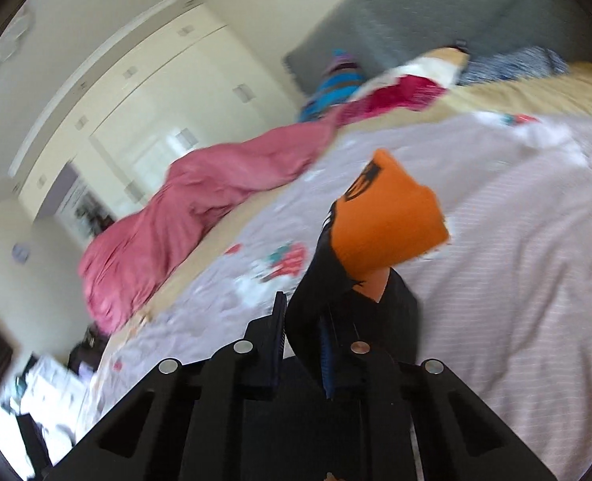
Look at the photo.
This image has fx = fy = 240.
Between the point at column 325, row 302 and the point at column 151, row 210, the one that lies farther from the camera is the point at column 151, row 210.
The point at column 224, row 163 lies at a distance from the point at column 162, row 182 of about 1649 mm.
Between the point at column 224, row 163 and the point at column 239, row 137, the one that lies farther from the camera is the point at column 239, row 137.
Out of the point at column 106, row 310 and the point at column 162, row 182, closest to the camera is the point at column 106, row 310.
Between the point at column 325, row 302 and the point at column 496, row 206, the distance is 217 mm.
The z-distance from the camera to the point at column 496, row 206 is 180 mm.
